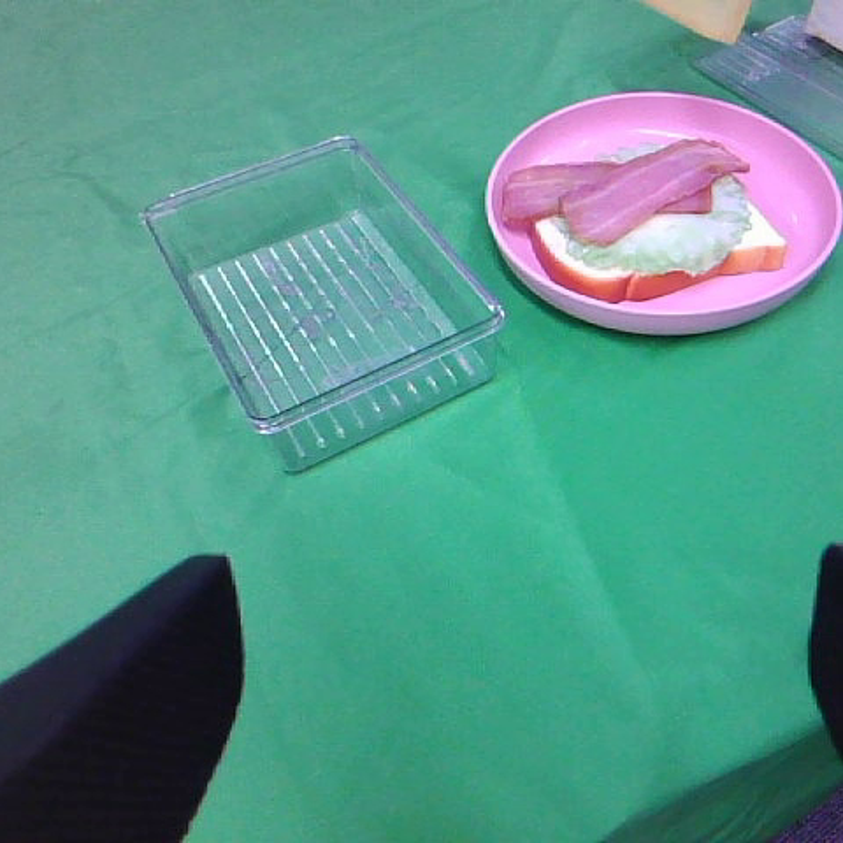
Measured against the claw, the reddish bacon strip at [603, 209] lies right.
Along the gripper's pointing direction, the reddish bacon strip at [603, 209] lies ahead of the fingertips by 411 mm.
